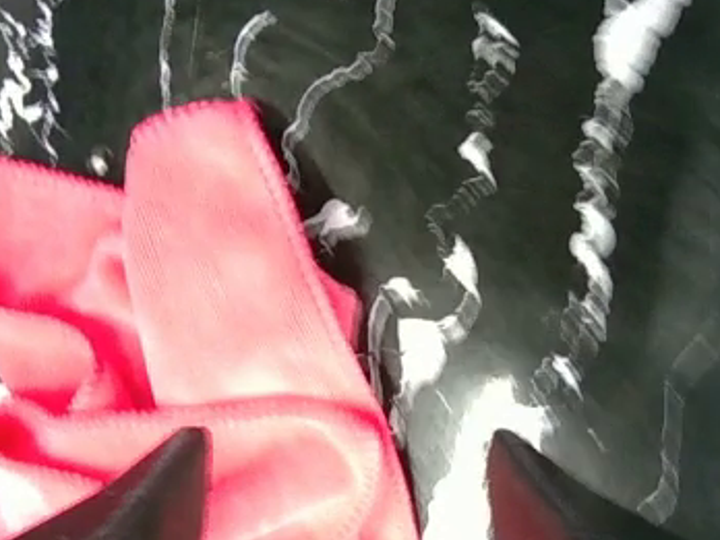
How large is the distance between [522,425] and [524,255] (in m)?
0.054

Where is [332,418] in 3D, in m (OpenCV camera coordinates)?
(-0.009, 0.045, 0.244)

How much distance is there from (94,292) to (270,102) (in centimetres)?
8.5

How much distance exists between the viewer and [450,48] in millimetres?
242

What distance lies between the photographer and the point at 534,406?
0.254m

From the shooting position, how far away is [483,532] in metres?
0.265

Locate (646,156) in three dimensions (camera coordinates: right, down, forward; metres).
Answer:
(0.082, -0.032, 0.235)

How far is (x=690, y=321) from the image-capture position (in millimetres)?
240

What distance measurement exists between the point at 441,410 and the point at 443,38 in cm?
11.4

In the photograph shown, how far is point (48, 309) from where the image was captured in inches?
10.79

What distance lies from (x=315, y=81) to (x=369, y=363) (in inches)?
3.52

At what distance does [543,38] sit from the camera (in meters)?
0.236

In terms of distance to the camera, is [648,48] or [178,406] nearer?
[648,48]

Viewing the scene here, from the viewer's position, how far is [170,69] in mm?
260

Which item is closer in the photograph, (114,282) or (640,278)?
(640,278)

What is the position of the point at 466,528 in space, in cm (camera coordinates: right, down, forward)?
(3.6, 8.7, 26.6)

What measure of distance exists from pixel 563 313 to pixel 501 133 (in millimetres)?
57

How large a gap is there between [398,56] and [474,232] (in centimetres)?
5.7

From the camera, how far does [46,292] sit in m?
0.274

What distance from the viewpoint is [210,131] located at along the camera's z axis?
9.54 inches

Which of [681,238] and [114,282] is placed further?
[114,282]
